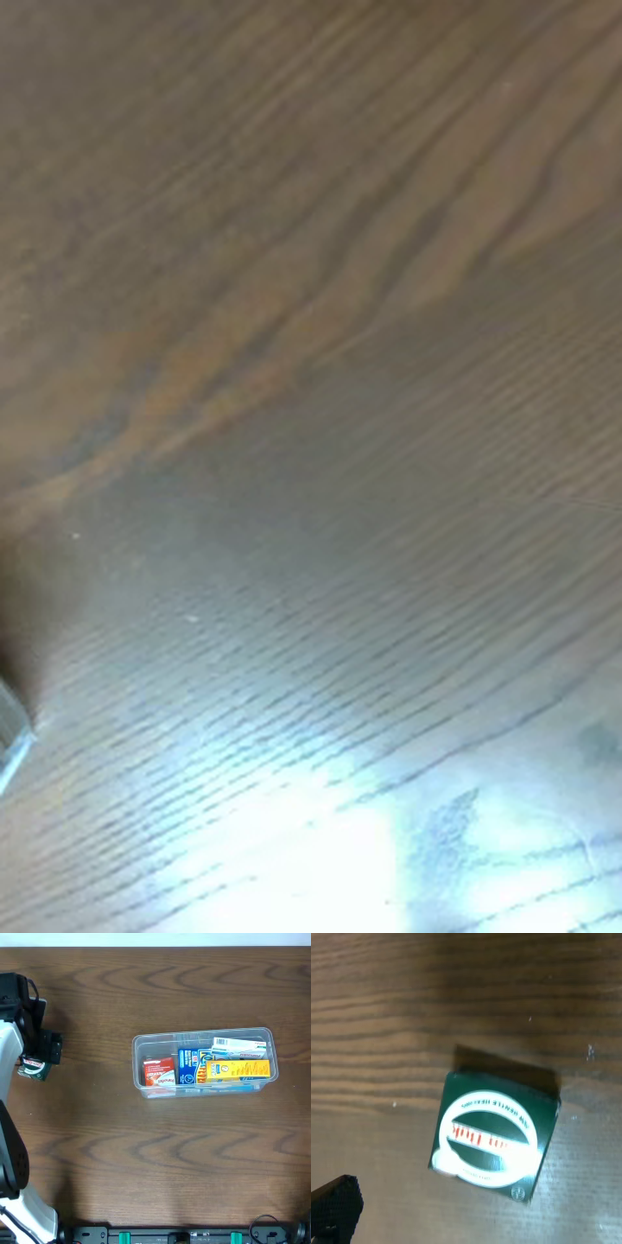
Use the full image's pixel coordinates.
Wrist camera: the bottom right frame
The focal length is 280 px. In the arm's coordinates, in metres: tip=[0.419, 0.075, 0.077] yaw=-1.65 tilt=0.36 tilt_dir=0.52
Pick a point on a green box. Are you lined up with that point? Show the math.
Green box: at (495, 1133)
Going straight down, the gripper lands at: (508, 1134)
Offset right in the image: about -0.007 m
Offset up in the image: about 0.000 m
Image right, in the arm's axes = (cos(yaw), sin(yaw)) = (cos(-1.65), sin(-1.65)) = (-0.079, -0.997)
Image up, in the arm's axes = (-sin(yaw), cos(yaw)) = (0.997, -0.079)
Move = offset right * image right + offset up * image up = -0.007 * (-0.079, -0.997) + 0.000 * (0.997, -0.079) = (0.001, 0.007) m
Target = tip + move = (0.419, 0.075) + (0.001, 0.007) = (0.420, 0.082) m
Distance to move = sqrt(0.001^2 + 0.007^2) = 0.007 m
Lined up (within 0.02 m)? 0.007 < 0.02, so yes
